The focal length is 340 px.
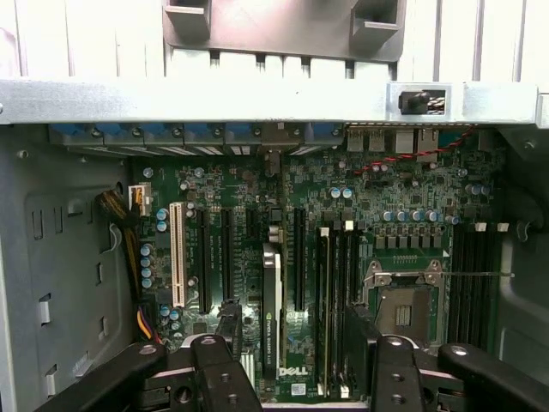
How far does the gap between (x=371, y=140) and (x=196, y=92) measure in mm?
180

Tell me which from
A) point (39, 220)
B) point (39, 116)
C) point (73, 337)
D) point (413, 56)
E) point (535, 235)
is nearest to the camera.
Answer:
point (39, 116)

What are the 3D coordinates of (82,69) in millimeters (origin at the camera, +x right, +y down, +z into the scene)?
(-162, -120, 284)

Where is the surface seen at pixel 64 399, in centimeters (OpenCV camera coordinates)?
(-4.8, 4.3, 7.6)

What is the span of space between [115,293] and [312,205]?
17.1 centimetres

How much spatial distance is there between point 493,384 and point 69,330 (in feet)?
0.661

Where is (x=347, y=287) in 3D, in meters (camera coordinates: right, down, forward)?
(0.065, 0.068, 0.298)

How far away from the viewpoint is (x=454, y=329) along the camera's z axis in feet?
1.013

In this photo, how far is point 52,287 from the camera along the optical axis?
173 millimetres

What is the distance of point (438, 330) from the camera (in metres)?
0.309

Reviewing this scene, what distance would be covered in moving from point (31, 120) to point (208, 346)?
0.353 ft

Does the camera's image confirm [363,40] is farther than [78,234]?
Yes

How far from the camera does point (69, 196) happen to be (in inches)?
7.46

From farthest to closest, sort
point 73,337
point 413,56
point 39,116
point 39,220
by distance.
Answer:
1. point 413,56
2. point 73,337
3. point 39,220
4. point 39,116

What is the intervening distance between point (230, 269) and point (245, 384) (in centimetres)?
21.1

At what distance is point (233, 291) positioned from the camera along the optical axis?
11.46 inches

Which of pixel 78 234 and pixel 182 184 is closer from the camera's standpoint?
pixel 78 234

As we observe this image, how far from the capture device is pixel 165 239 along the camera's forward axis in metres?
0.279

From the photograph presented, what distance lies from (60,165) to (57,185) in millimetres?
12

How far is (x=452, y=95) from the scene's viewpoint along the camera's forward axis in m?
0.139

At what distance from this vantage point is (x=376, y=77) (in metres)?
0.303

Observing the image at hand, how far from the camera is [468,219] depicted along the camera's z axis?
11.80 inches
